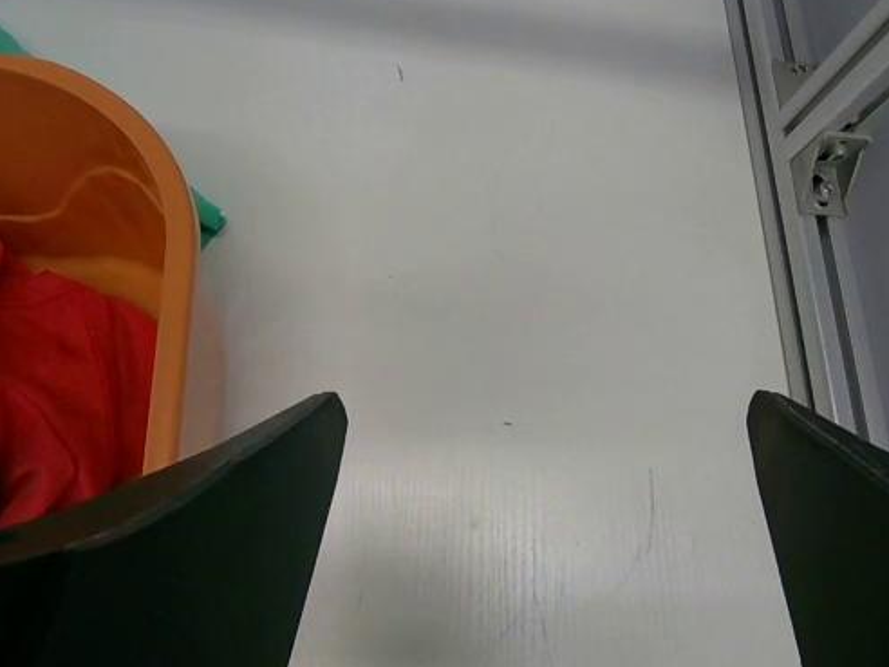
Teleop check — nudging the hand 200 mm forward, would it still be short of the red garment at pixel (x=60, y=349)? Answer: nope
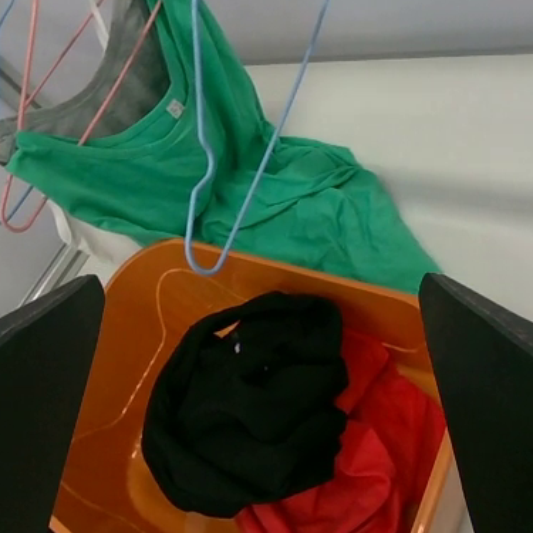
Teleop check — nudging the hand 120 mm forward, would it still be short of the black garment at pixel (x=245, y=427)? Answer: nope
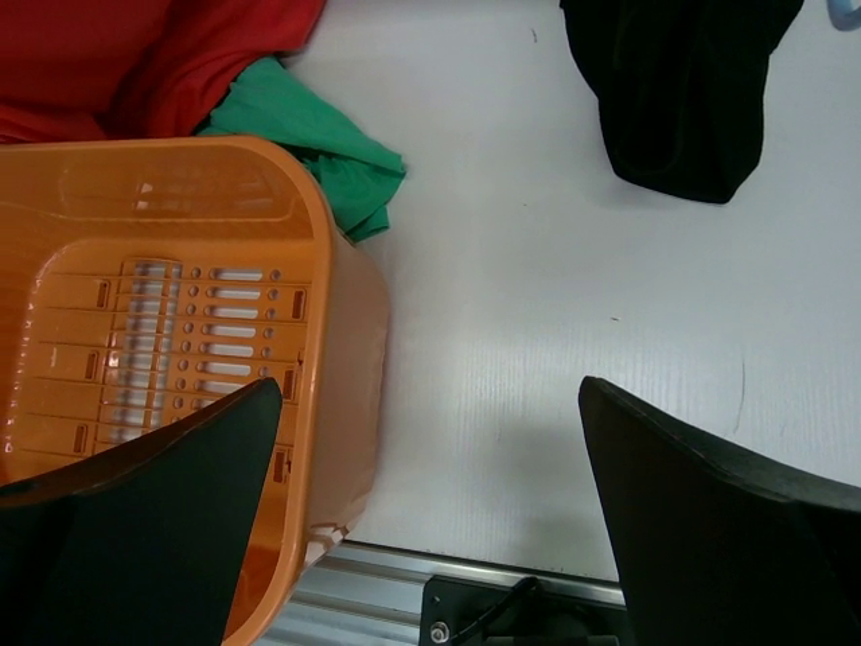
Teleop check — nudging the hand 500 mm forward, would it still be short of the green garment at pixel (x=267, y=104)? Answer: nope
